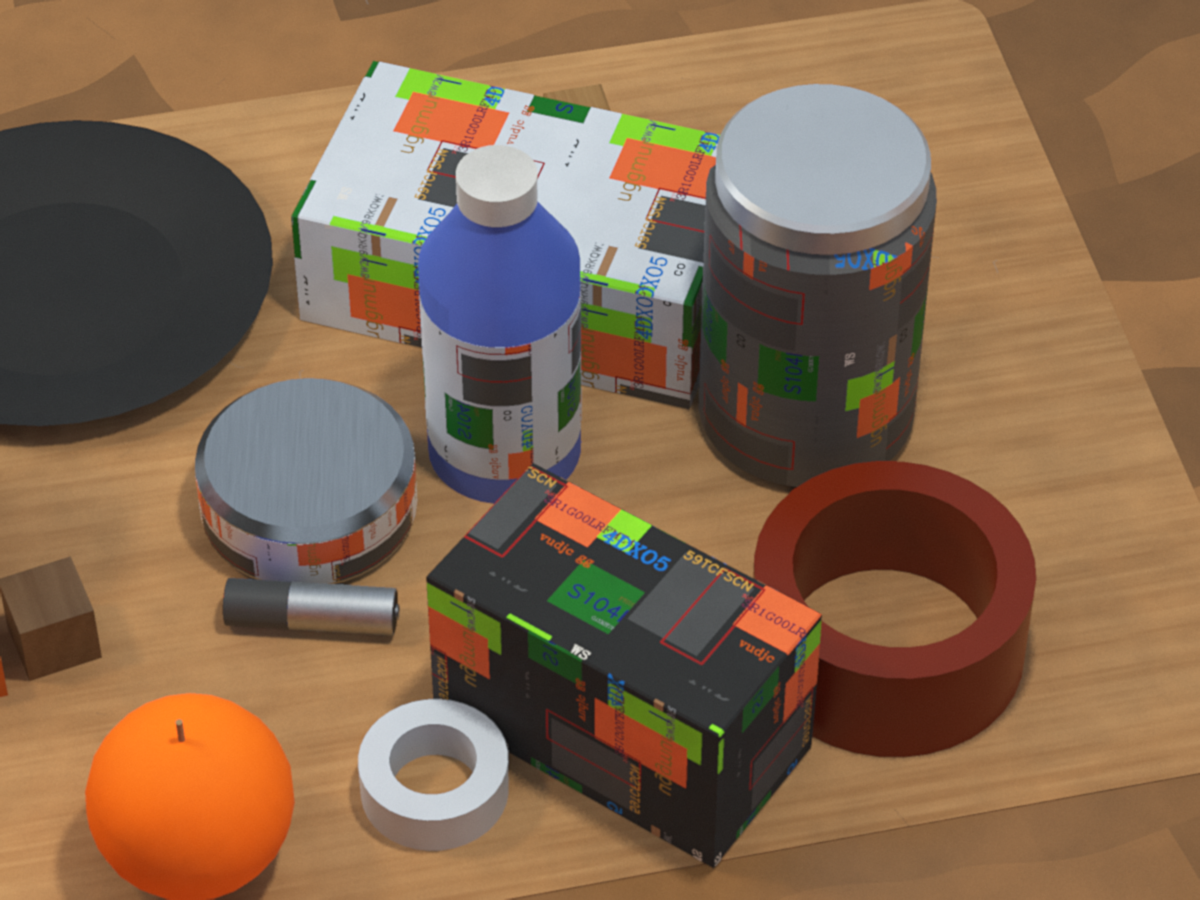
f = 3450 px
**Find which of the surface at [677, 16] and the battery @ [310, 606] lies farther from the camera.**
Looks like the surface at [677, 16].

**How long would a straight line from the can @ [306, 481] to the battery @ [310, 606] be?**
Straight line: 0.05 m.

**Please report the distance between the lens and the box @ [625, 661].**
Somewhere near 1.21 m.

